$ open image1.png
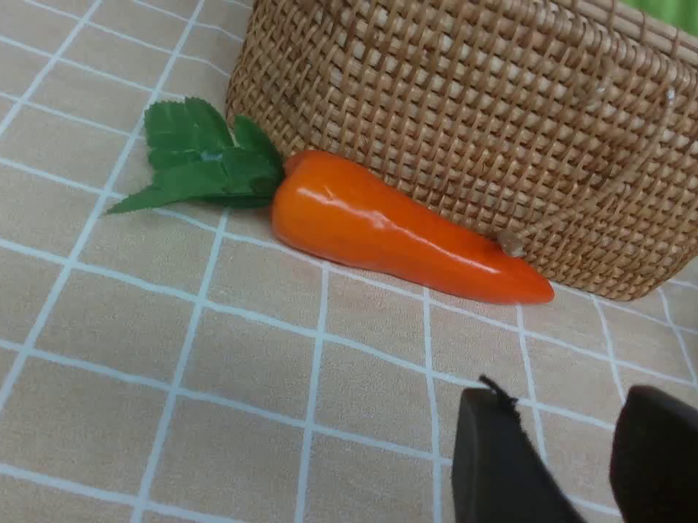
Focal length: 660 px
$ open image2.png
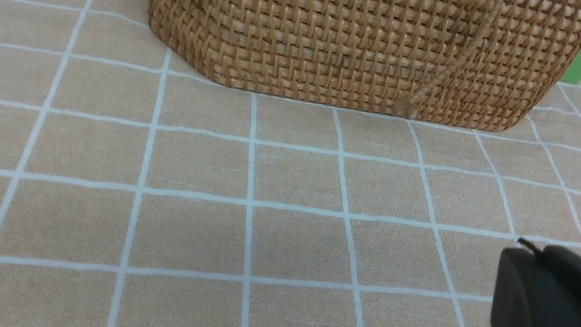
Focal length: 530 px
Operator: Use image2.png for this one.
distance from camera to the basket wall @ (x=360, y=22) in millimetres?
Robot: I'd say 261 mm.
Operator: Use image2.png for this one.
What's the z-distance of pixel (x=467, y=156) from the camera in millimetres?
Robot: The camera is 322 mm from pixel (x=467, y=156).
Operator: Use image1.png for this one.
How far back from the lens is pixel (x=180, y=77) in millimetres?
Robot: I'd estimate 344 mm.
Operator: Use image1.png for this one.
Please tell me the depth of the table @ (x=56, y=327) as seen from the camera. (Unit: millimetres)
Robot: Around 216 mm.
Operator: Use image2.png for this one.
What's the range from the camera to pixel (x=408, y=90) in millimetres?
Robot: The depth is 293 mm.
